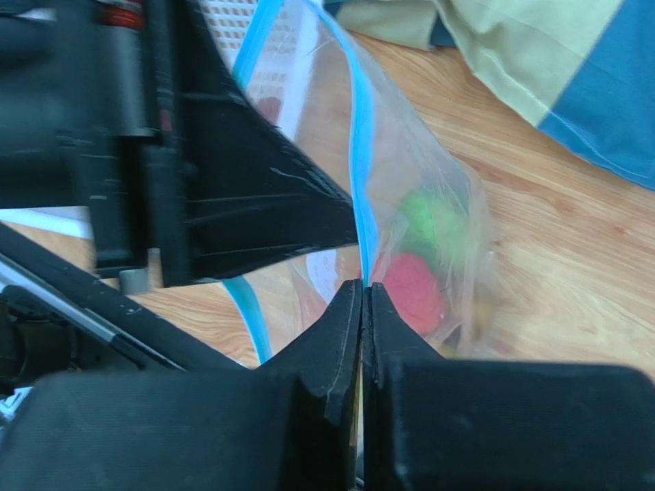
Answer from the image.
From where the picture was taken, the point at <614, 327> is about 34.9 cm away.
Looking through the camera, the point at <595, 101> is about 31.5 cm away.
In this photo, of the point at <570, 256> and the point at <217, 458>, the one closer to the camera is the point at <217, 458>.
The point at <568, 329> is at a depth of 35.9 cm.
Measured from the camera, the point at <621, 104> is 30.7 cm away.
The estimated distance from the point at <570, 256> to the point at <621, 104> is 13.0 cm.
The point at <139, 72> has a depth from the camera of 12.3 cm.
